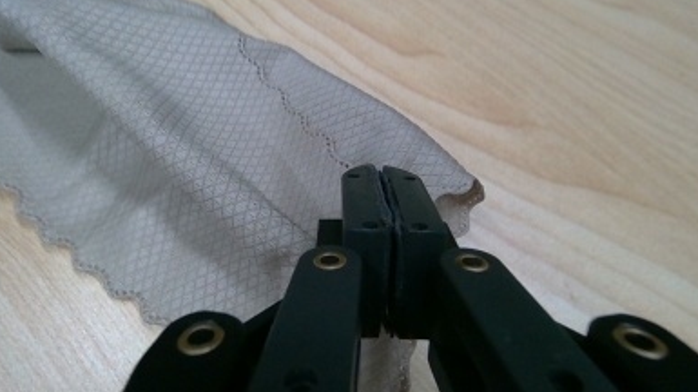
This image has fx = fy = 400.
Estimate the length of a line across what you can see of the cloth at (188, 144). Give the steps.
Actual size ~ 9.6 cm
Endpoints: (107, 285), (251, 37)
Apparent size = sqrt((251 - 107)**2 + (285 - 37)**2) = 287 px
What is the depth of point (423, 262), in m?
0.076
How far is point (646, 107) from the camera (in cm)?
16.6
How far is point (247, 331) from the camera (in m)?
0.061
